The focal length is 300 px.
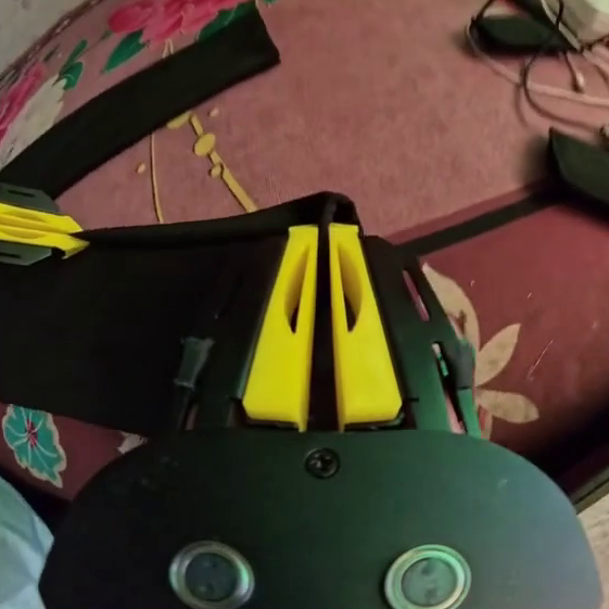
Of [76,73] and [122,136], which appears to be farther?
[76,73]

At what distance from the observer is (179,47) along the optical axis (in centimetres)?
42.1

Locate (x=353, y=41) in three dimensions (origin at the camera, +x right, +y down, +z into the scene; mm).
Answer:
(65, -351, 308)

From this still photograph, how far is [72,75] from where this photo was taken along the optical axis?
544 millimetres

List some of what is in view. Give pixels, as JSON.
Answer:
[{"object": "dark phone", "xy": [604, 173]}, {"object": "leg", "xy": [121, 319]}]

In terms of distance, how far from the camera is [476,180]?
246 millimetres

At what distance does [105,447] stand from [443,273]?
41.3 centimetres

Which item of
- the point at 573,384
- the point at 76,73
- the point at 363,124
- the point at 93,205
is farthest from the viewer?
the point at 76,73

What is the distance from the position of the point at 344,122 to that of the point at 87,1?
1731 mm

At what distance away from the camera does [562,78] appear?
222 millimetres

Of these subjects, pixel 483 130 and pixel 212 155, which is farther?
pixel 212 155

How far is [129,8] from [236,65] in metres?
0.799

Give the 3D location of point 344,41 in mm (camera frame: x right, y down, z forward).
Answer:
(53, -354, 311)

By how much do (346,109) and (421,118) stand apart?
0.282ft

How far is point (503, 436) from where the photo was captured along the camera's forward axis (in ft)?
0.729

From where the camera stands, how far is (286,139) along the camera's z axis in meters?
0.304

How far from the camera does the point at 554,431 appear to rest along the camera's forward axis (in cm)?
21.0

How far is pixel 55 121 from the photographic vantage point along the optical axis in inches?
19.44
